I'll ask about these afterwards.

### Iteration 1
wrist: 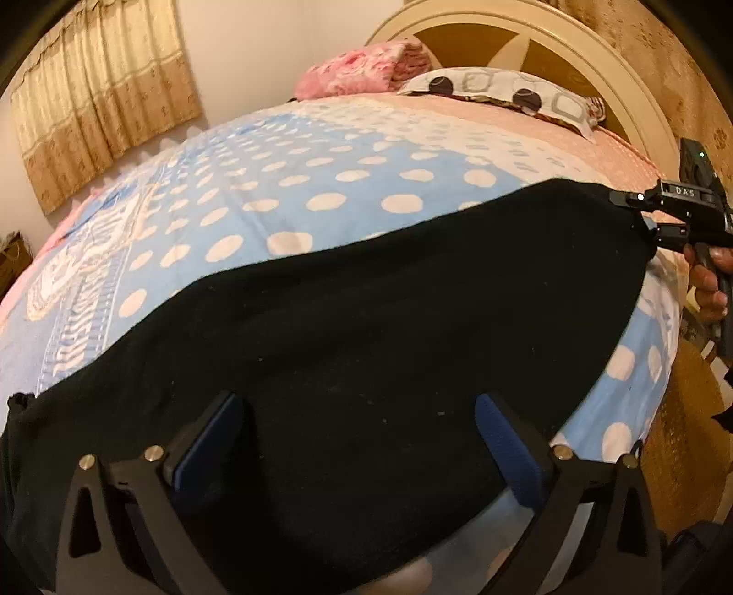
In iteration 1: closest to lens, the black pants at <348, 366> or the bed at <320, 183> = the black pants
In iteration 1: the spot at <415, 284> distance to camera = 0.131 m

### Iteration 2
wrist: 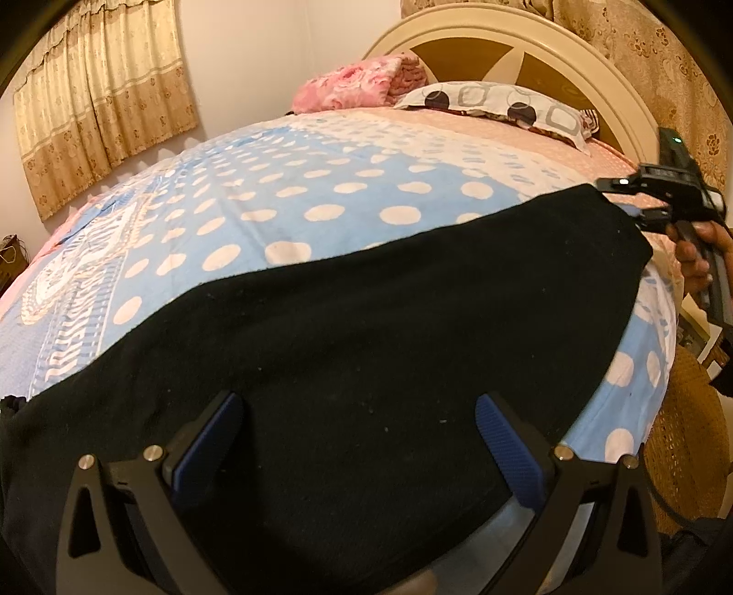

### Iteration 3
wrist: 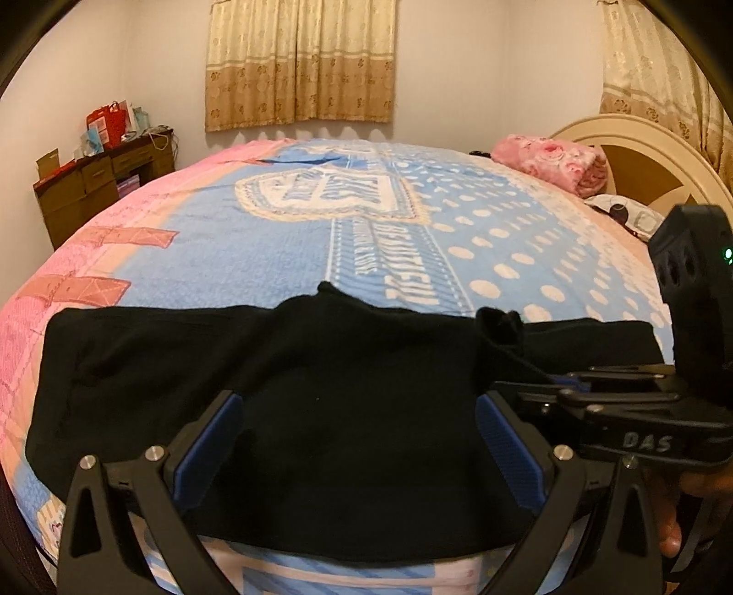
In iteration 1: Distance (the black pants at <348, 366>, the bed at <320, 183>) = 0.192 m
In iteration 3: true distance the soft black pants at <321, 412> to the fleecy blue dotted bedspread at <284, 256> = 0.181 m
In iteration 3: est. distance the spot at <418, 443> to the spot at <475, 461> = 0.032 m
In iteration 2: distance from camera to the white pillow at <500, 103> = 0.521 m
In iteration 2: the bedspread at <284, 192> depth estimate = 0.254 m
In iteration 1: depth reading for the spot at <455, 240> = 0.145 m
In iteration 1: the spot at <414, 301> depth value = 0.125 m
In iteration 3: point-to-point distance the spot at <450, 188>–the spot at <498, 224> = 0.178 m
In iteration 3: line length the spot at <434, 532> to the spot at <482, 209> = 0.475 m
